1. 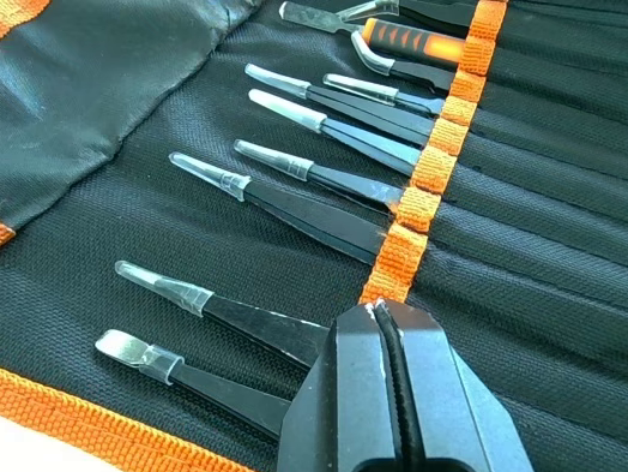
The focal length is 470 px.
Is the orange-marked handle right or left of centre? right
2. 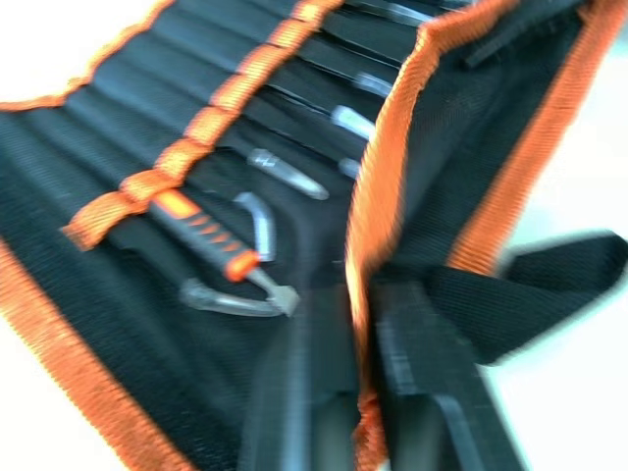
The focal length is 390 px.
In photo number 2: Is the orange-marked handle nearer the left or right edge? left
